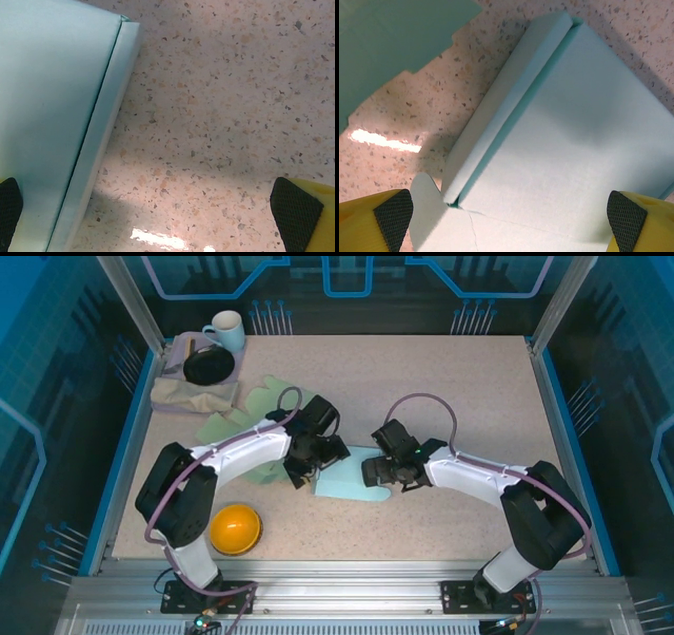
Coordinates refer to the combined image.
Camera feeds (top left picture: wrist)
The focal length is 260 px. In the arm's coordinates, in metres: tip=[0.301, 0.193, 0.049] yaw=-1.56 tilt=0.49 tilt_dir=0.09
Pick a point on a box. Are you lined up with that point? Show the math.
Box: at (8, 79)
Spot straight below the gripper: (148, 165)
Error right in the picture ≈ -0.049 m
Error up in the picture ≈ 0.041 m
Picture right, in the arm's axes = (cos(yaw), sin(yaw)) = (cos(-1.56), sin(-1.56)) = (0.011, -1.000)
Picture up, in the arm's axes = (-sin(yaw), cos(yaw)) = (1.000, 0.011)
Move = error right × picture right + error up × picture up = -0.049 × (0.011, -1.000) + 0.041 × (1.000, 0.011) = (0.040, 0.049) m
Target = tip + move = (0.301, 0.193) + (0.040, 0.049) = (0.341, 0.242) m
Distance to move = √(0.040² + 0.049²) = 0.063 m
Lined up (within 0.02 m)? 0.063 ≥ 0.02, so no
